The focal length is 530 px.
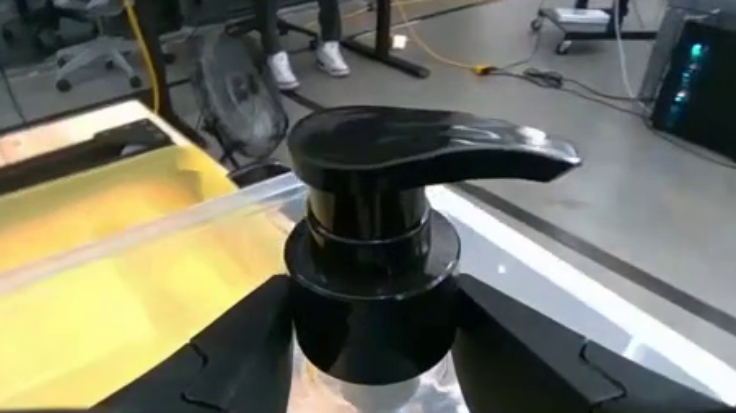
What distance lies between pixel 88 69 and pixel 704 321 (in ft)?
10.211

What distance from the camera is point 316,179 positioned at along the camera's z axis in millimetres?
83

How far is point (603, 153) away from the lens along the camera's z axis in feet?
7.587

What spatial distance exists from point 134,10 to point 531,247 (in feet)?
7.630

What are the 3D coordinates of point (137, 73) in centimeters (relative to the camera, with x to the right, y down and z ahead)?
(-126.1, -72.5, 278.8)

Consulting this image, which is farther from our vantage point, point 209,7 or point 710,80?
point 209,7

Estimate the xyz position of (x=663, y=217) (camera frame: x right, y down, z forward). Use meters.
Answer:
(1.040, 0.037, 1.952)

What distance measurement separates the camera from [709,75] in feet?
7.407

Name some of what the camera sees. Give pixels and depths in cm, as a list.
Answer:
- black collar (365, 309): 8.7 cm

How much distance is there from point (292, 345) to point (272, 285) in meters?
0.014

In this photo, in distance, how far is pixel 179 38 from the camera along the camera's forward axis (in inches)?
131.12

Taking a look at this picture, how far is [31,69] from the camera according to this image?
9.774 ft

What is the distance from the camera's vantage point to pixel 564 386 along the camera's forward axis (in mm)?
66

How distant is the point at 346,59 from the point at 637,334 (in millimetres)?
3126

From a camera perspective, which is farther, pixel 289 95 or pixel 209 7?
pixel 209 7

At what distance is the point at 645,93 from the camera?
8.721 ft

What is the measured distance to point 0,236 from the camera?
1.226 ft

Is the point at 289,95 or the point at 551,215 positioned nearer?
the point at 551,215
